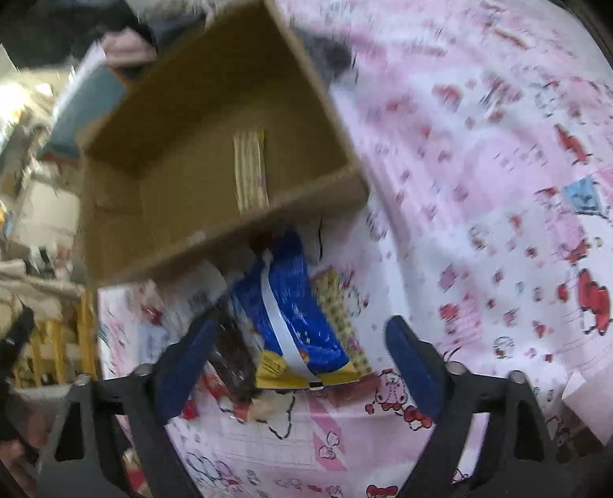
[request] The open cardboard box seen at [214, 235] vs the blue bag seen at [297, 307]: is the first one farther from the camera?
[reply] no
